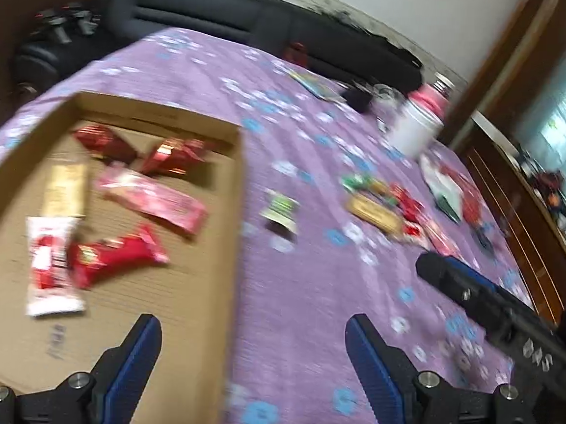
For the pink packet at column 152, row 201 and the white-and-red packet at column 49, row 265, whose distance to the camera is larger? The pink packet sits farther back.
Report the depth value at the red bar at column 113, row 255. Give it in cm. It's about 19.3cm away.
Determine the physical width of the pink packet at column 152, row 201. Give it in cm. I'd put it at 3.0cm.
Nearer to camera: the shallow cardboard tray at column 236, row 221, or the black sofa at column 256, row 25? Should be the shallow cardboard tray.
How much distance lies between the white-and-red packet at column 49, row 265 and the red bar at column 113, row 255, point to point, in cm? About 4.7cm, straight-line.
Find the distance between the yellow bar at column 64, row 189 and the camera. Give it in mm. Maybe 217mm.
